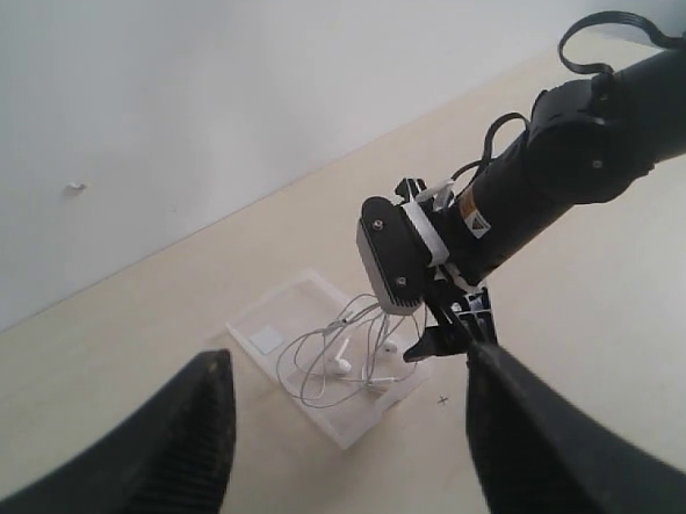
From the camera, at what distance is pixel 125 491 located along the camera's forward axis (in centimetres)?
7.0

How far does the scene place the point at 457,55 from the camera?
0.856 metres

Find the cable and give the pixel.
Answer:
[340,363]

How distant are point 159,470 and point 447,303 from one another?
1.069ft

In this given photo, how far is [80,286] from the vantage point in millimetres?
664

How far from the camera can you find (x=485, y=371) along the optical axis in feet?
0.342

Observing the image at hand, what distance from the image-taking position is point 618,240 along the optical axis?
619 mm

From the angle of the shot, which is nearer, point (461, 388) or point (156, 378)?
point (461, 388)

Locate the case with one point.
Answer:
(353, 425)

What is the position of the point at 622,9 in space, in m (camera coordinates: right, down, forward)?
(0.527, -0.466, 1.073)

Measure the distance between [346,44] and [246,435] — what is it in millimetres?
483

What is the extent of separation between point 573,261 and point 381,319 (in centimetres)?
21.4

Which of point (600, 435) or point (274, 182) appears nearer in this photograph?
point (600, 435)

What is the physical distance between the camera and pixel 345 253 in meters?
0.658

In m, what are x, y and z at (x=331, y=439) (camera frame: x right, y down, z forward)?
(-0.010, 0.153, 0.488)

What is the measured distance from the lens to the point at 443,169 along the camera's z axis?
2.485 feet

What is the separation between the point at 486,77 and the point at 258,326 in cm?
58.7

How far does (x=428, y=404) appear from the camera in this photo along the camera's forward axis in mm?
501

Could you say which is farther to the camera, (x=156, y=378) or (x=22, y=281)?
(x=22, y=281)
